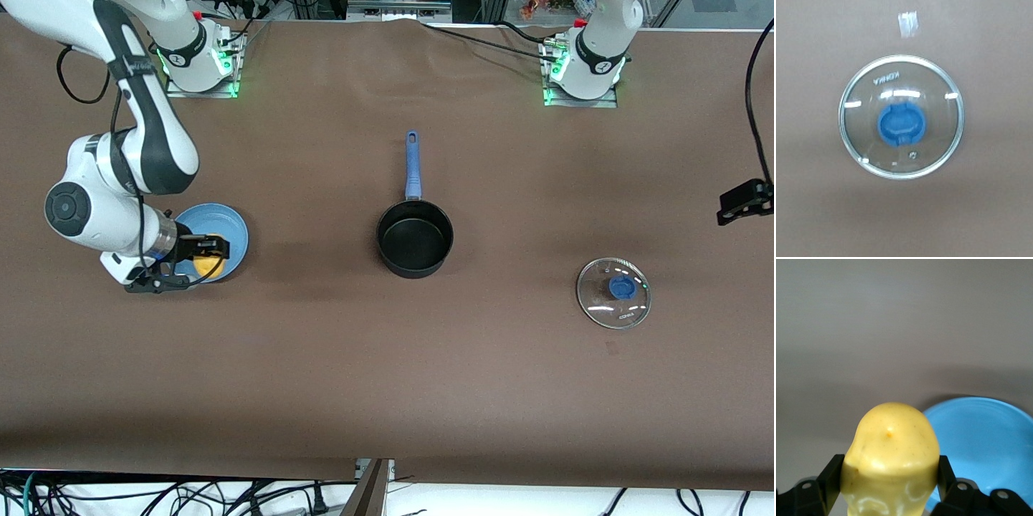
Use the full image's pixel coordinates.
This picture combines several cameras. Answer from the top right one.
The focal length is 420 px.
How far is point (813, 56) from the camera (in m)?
0.579
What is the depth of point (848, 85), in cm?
58.1
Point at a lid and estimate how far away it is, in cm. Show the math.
Position in the image: (900, 118)
Endpoints: (839, 117), (963, 117)
Size in pixels = 963 − 839 = 124 px
True size ≈ 17.3 cm
Distance from the camera = focal length × true size / size in pixels = 420 × 17.3 / 124 = 58.6 cm
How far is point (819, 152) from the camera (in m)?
0.596
